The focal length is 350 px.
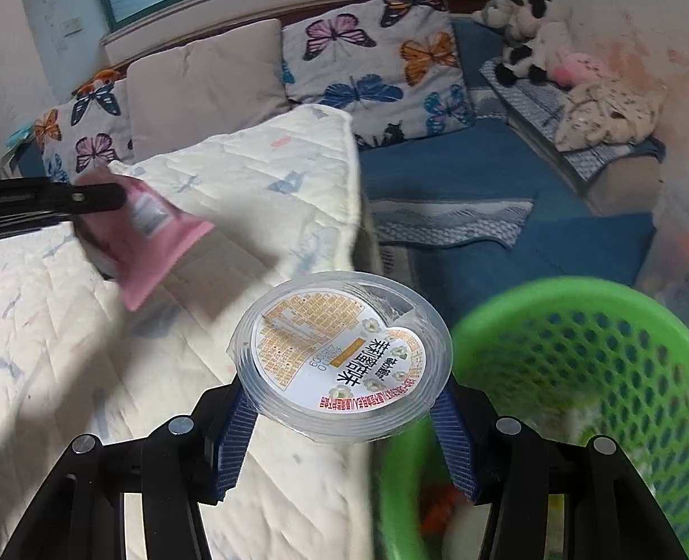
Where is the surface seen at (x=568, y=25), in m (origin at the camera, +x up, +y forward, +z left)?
(0.764, 0.673, -0.683)

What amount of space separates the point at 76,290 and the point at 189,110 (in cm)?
85.3

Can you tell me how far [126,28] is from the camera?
1.244 meters

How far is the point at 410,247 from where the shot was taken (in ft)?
2.240

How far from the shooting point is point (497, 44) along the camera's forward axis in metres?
0.916

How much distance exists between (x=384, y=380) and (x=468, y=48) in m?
1.229

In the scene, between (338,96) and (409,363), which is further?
(338,96)

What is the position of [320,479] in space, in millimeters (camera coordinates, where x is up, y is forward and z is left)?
(-106, 163, 13)

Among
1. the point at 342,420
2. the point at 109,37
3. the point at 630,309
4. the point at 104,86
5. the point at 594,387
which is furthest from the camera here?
the point at 109,37

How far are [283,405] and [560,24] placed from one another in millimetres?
1184

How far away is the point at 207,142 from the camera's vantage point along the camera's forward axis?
0.471 m

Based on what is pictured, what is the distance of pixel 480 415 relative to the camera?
8.1cm

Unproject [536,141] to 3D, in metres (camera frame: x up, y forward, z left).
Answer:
(0.410, 0.869, -0.577)

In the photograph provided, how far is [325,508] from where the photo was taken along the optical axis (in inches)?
5.99

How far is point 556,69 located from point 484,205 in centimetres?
51.7

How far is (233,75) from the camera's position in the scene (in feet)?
2.904

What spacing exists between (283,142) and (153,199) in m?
0.241

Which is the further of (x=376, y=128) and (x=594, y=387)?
(x=376, y=128)

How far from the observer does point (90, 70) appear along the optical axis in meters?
1.223

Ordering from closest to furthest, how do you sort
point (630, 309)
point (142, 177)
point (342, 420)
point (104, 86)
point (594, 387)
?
point (342, 420) < point (630, 309) < point (594, 387) < point (142, 177) < point (104, 86)

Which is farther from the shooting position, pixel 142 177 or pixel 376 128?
pixel 376 128

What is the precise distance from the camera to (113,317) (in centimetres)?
26.1

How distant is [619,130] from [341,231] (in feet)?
2.325
